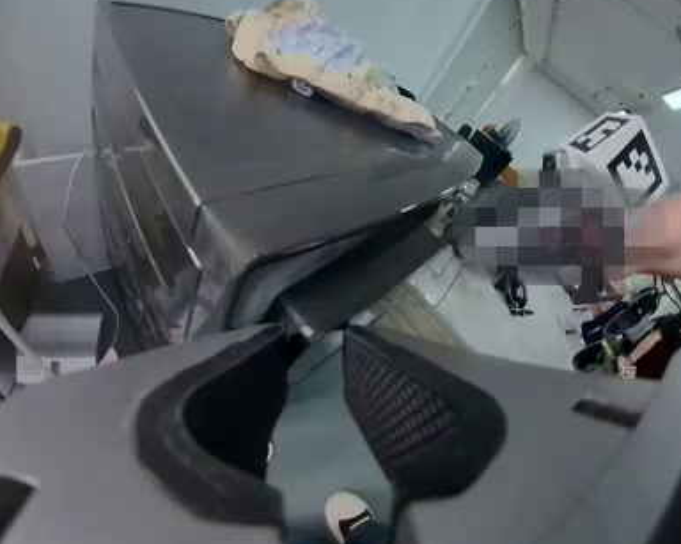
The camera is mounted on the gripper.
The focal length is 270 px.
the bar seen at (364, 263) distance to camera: 156 mm
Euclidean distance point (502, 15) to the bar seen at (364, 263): 3556 mm
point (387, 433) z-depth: 101 mm
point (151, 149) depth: 117 mm
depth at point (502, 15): 1788 mm
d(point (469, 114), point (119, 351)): 5106 mm
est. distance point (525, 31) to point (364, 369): 4831 mm
